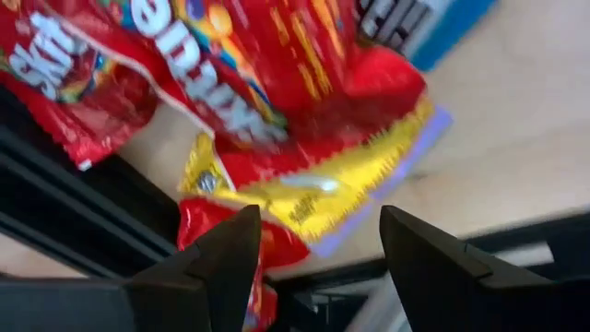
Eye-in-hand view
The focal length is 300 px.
Q1. how much the gripper must go left-right, up-down and front-back for touching the crinkled red packet at x=283, y=252?
A1. 1.7cm left, 3.3cm down, 2.6cm forward

